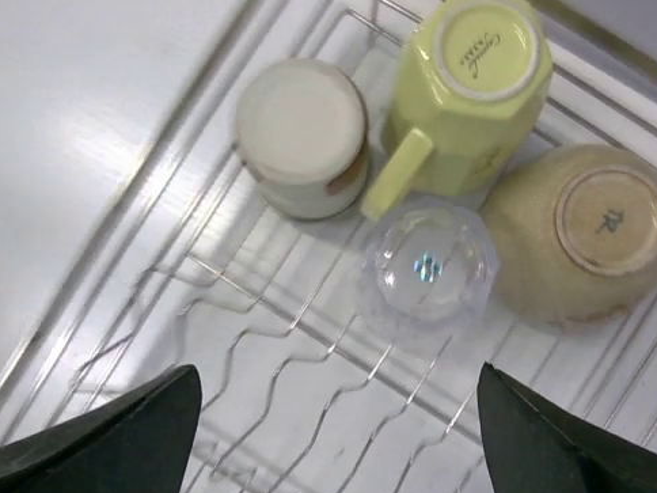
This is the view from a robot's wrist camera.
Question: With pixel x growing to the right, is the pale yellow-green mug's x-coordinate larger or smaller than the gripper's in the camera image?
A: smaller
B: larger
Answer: B

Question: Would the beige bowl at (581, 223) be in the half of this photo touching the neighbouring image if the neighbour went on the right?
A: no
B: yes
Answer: B

